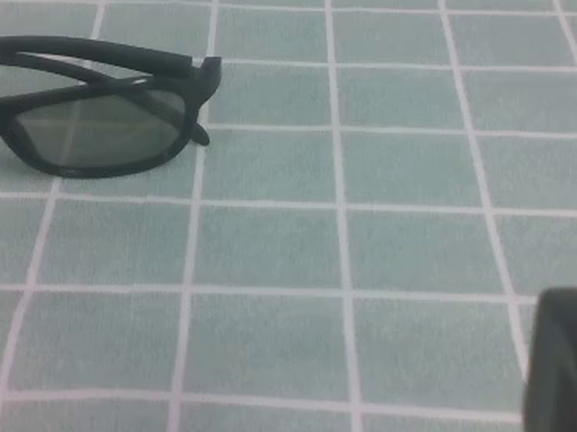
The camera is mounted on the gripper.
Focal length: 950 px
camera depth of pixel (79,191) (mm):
321
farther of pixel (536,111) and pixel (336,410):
pixel (536,111)
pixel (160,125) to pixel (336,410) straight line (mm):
132
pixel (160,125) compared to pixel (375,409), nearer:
pixel (375,409)
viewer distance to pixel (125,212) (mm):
315
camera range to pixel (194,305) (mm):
287
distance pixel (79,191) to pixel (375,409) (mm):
126
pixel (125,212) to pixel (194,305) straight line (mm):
47
